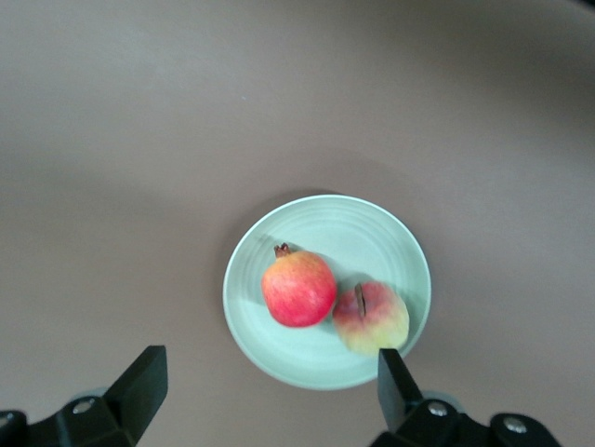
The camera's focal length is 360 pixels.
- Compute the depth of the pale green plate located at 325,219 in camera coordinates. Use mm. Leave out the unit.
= 388
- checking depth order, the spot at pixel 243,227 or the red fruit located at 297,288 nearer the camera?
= red fruit located at 297,288
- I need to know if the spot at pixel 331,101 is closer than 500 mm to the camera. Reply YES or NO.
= YES
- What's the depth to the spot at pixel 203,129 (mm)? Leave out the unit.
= 378
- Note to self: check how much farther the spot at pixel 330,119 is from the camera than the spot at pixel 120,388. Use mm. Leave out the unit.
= 260
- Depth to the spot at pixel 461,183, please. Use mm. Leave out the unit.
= 390
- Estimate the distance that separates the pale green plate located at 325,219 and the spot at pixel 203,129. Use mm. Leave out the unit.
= 160
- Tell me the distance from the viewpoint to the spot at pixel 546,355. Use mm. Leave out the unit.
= 431
